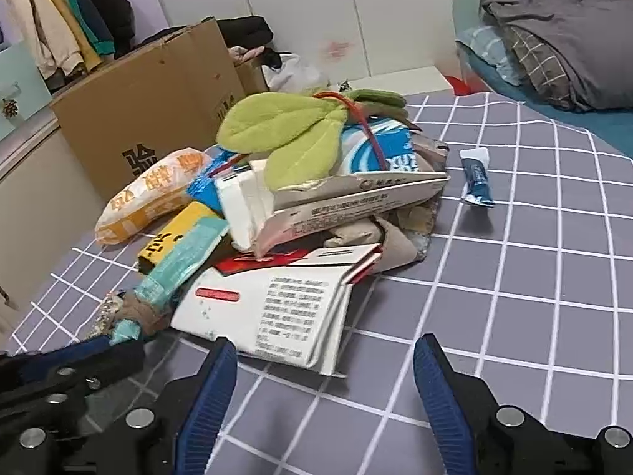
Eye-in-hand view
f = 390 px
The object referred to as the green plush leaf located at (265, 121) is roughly 5.8 centimeters long.
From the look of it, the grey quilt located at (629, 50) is 65.9 centimeters from the camera.
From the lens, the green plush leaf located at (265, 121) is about 19.5 centimeters away.
